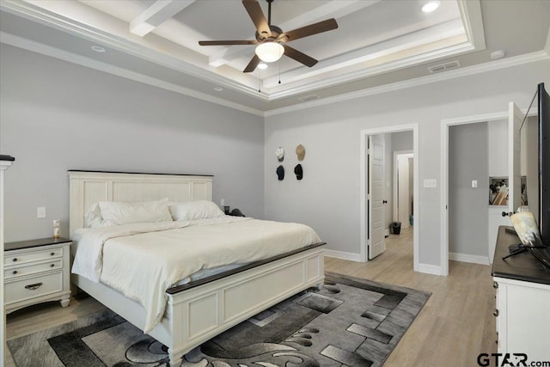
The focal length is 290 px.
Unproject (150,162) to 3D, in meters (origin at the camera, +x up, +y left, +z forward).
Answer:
(0.31, 1.79, 4.20)

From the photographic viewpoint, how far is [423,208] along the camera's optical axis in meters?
4.22

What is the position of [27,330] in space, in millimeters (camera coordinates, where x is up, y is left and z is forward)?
(-1284, 2167, 2551)

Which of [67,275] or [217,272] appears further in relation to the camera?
[67,275]

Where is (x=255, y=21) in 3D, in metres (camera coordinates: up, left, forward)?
(1.37, 0.16, 2.48)

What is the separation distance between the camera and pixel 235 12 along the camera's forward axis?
3.22 meters

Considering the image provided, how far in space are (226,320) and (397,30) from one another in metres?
3.75

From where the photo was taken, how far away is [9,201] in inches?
119

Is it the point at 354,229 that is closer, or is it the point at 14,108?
the point at 14,108

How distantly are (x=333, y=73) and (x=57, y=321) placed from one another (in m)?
4.67

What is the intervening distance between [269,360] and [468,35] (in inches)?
142

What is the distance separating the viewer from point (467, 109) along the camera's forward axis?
12.8 feet

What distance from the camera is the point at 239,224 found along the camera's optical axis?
3.54 meters

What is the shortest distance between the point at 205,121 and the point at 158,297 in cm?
349

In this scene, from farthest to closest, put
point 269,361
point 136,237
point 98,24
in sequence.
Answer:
1. point 98,24
2. point 136,237
3. point 269,361

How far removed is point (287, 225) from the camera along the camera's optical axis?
11.2 ft

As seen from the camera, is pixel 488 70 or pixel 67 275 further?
pixel 488 70

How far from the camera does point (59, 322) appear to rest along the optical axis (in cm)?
269

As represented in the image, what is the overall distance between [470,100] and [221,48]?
135 inches

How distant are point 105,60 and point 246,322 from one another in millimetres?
3438

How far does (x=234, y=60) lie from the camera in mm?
4496

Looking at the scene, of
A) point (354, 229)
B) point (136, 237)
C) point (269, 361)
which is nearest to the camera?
point (269, 361)

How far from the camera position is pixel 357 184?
4.82m
